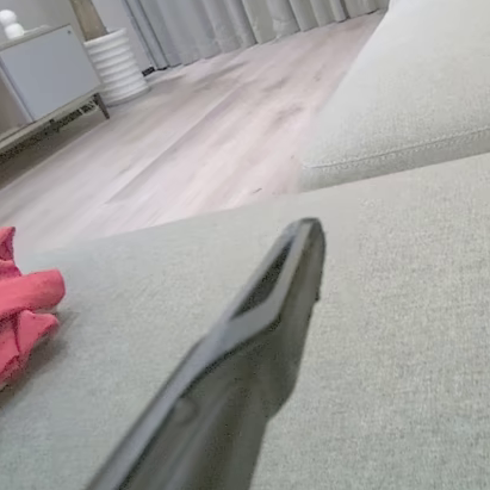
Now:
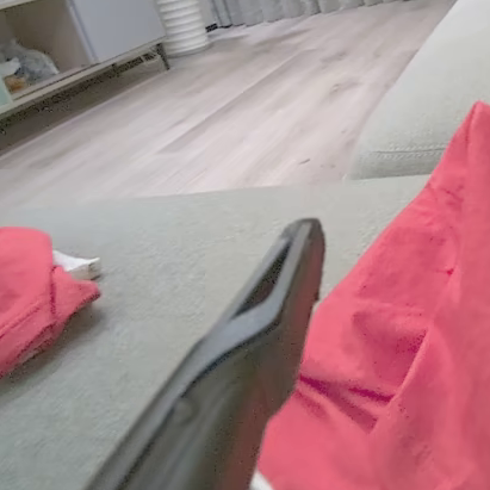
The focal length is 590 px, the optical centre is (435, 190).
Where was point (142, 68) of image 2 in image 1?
[81, 121]
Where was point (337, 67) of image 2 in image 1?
[280, 95]
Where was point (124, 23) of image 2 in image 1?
[57, 77]
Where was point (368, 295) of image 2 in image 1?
hidden
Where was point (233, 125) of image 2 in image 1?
[181, 165]
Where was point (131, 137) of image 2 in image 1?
[78, 191]
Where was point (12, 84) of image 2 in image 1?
out of view
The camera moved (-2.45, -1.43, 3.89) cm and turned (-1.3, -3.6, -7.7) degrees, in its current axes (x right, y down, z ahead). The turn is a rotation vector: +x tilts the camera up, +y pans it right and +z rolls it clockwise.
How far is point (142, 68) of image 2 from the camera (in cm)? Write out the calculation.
Match in image 1: (81, 121)
Lens distortion: small
With the camera's turn undone = (81, 121) rotated by (1.3, 3.6, 7.7) degrees = (141, 67)
Parallax in x = 141 − 142 = -1 px, too small to triangulate
Depth ≈ 316.8 cm
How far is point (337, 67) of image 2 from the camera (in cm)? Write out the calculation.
Match in image 1: (280, 95)
Lens distortion: small
With the camera's turn undone = (280, 95) rotated by (1.3, 3.6, 7.7) degrees = (333, 65)
Parallax in x = 333 − 337 = -4 px, too small to triangulate
Depth ≈ 239.4 cm
